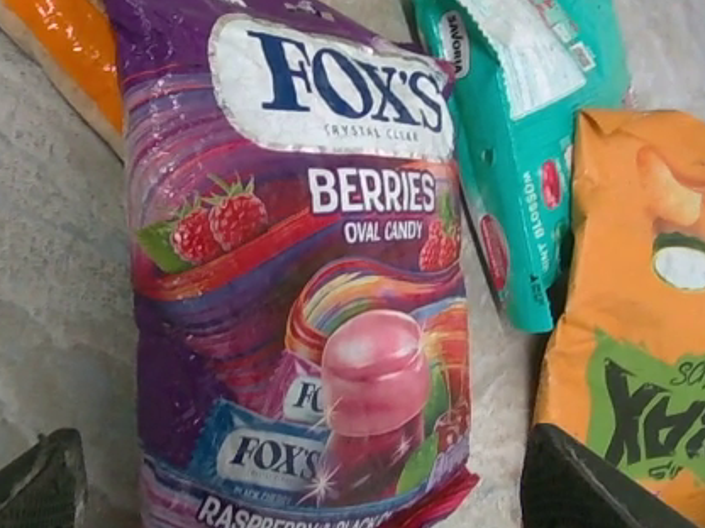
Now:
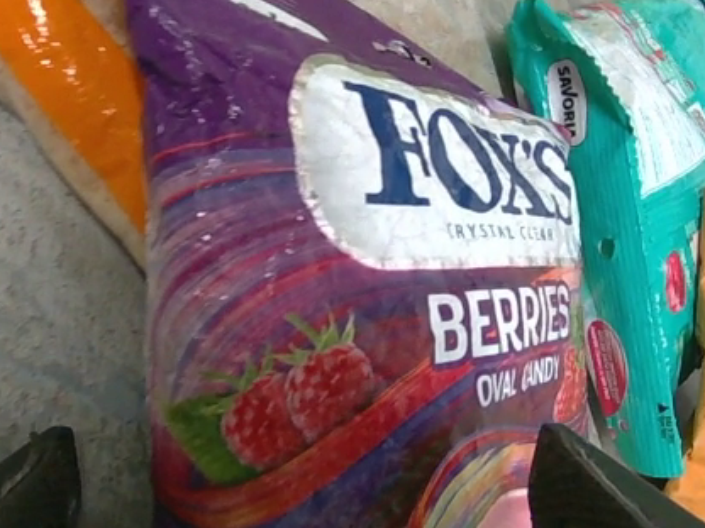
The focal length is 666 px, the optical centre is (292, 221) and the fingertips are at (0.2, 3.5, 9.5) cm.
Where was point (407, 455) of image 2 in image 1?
[293, 266]
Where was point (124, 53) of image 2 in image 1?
[104, 17]
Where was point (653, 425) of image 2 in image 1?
[528, 292]
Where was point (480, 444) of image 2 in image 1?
[347, 266]
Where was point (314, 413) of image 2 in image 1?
[228, 234]
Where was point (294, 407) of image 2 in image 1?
[214, 229]
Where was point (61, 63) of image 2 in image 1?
[64, 25]
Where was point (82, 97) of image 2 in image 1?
[77, 47]
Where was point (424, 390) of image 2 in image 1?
[305, 227]
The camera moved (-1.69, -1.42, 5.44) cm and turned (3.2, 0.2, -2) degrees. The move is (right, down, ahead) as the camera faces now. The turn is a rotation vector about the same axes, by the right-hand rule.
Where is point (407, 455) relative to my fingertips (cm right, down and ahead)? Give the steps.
Match in image 1: (293, 266)
Lens distortion: small
Without the rotation = (293, 266) rotated by (-3.2, -0.2, 2) degrees = (288, 304)
Disparity in y = 304 - 455 = -151 px
Pixels from centre = 304 - 221 = 83 px
Depth = (focal length * move down - pixels from centre * move ahead) / disparity = (666 * (-1.42) - 83 * 5.44) / (-151) = (-945.72 - 451.52) / (-151) = -1397.24 / (-151) = 9.3 cm
Right of the camera = (x - centre x) * depth / focal length = (407 - 292) * 9.3 / 666 = 1.6 cm
Down from the camera = (y - centre y) * depth / focal length = (455 - 221) * 9.3 / 666 = 3.3 cm
Offset = (right, down, depth) - fingertips = (1.6, 3.3, 9.3) - (0.2, 3.5, 9.5) = (1.4, -0.2, -0.2) cm
Is that point where the fingertips would close? yes
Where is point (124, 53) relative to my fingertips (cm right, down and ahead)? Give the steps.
Match in image 1: (104, 17)
Lens distortion: small, but there's too little parallax to triangulate reliably
Depth: about 9.8 cm
Right of the camera = (x - centre x) * depth / focal length = (124 - 292) * 9.8 / 666 = -2.5 cm
Down from the camera = (y - centre y) * depth / focal length = (53 - 221) * 9.8 / 666 = -2.5 cm
Offset = (right, down, depth) - fingertips = (-2.5, -2.5, 9.8) - (0.2, 3.5, 9.5) = (-2.7, -6.0, 0.3) cm
Is that point where the fingertips would close? no
